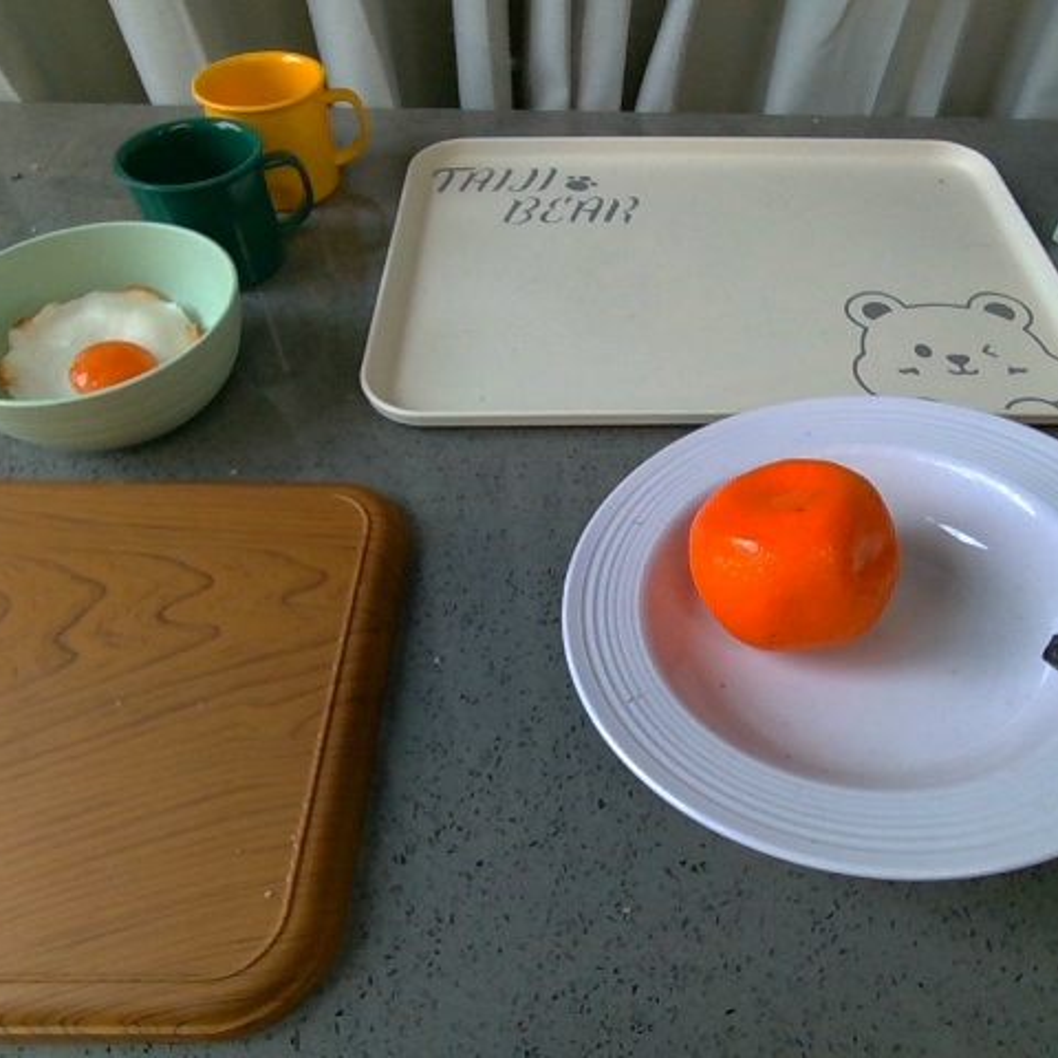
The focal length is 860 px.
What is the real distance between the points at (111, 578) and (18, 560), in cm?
4.5
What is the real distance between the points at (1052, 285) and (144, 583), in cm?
50.0
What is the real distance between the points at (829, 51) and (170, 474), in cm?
52.3
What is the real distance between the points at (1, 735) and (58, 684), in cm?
2.3
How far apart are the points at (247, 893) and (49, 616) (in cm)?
14.8
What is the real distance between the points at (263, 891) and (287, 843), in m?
0.016
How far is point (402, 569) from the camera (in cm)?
36.5
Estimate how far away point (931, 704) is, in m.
0.301
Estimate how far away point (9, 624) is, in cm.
33.1
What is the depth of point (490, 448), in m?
0.415
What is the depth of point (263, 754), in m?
0.301
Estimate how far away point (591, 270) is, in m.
0.503
